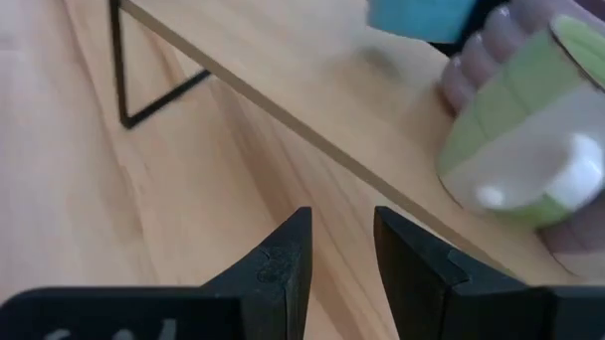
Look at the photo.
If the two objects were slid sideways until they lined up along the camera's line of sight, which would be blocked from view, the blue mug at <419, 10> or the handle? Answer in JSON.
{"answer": "the blue mug"}
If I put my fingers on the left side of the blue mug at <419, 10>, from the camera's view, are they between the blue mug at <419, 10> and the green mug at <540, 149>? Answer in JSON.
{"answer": "no"}
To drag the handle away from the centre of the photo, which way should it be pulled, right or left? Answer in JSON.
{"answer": "right"}
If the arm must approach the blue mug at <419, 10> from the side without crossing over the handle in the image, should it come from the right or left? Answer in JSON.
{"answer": "left"}
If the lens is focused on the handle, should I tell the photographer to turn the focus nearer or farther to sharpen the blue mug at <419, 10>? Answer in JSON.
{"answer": "farther"}
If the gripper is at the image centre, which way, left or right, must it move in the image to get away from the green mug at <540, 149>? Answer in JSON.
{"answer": "left"}
